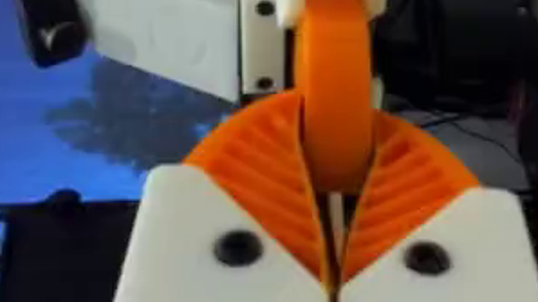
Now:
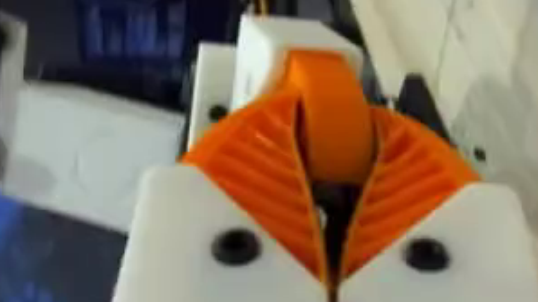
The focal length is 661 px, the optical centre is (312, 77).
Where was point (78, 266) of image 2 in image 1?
hidden
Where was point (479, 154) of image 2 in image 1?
out of view
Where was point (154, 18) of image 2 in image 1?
out of view
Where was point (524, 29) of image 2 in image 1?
out of view
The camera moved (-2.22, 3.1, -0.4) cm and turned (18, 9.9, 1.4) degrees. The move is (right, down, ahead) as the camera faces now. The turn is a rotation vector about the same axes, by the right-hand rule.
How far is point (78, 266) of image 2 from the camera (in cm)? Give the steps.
Match in image 1: hidden, so can't triangulate
Depth ≈ 241.6 cm
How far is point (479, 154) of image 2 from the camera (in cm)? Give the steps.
Match in image 1: out of view, so can't triangulate
Depth ≈ 42.4 cm
